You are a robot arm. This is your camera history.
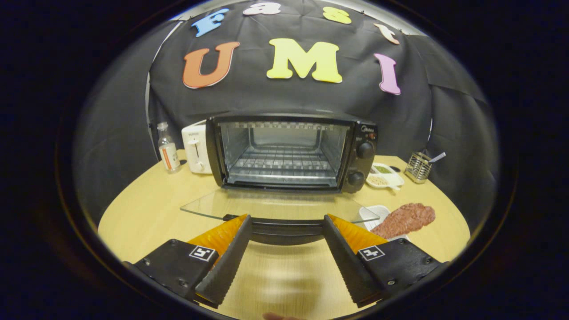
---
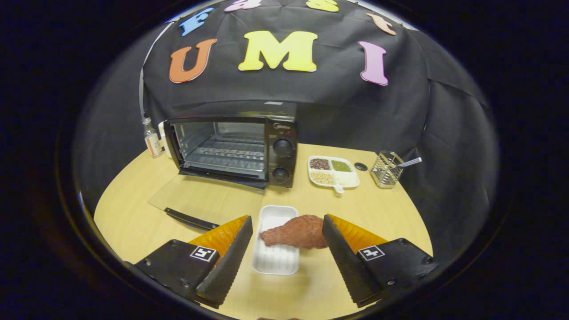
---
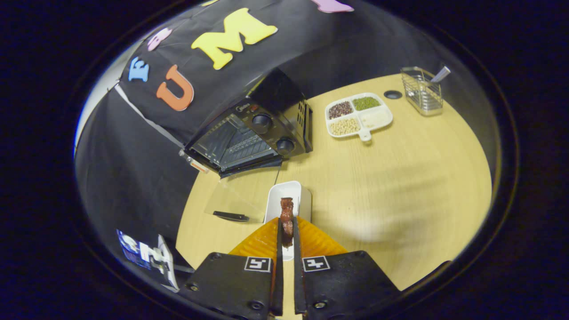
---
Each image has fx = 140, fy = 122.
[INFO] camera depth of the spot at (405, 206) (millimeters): 160
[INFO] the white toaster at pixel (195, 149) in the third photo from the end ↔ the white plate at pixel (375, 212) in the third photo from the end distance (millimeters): 467
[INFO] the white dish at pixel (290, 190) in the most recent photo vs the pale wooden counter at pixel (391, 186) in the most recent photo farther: white dish
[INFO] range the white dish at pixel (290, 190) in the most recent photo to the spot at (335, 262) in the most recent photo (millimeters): 217
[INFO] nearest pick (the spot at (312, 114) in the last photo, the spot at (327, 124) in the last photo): spot at (327, 124) in the last photo
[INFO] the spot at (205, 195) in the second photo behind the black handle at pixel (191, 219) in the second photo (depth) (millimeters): 113
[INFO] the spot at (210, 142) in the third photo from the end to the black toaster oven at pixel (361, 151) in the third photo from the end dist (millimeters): 297
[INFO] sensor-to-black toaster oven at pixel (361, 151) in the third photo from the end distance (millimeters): 252
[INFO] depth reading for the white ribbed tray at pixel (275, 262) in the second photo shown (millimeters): 189
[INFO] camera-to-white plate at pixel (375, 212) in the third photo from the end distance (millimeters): 224
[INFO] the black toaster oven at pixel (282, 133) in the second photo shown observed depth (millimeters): 258
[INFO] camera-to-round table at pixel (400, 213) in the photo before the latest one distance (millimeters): 285
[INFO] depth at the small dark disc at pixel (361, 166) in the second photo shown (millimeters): 472
